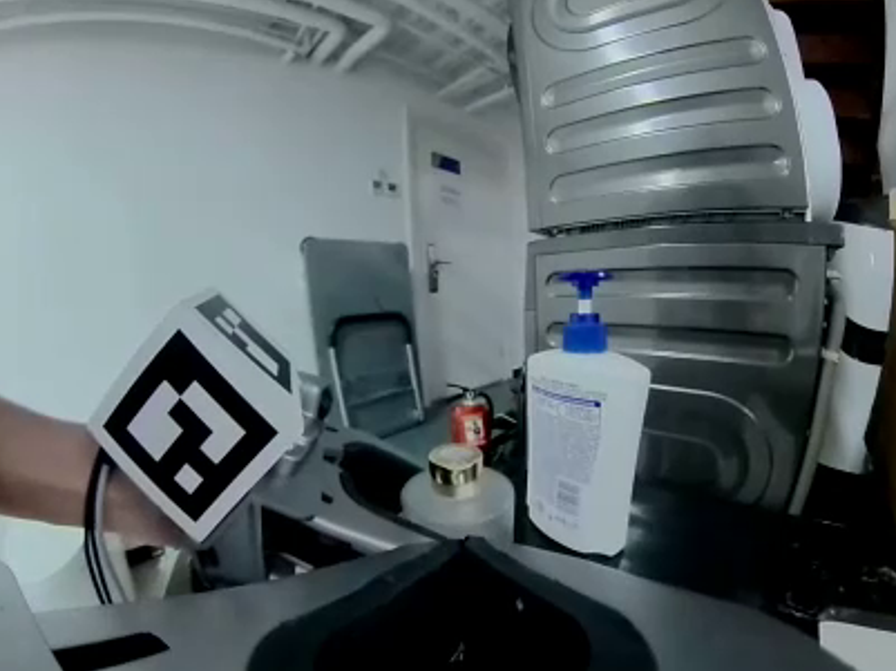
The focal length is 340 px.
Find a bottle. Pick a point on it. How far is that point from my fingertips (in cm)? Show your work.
Where the fingertips would meet: pixel (436, 537), depth: about 10.7 cm
Bottle: pixel (588, 394), depth: about 19.9 cm
Forward = object depth - fingertip depth = 19.9 - 10.7 = 9.2 cm
Right of the fingertips: about 8.8 cm
Down from the fingertips: about -4.3 cm
Straight-line distance = sqrt(forward^2 + right^2 + down^2) = sqrt(9.2^2 + 8.8^2 + (-4.3)^2) = 13.4 cm
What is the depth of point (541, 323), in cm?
62.7
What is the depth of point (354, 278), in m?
1.633
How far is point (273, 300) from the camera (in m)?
1.522
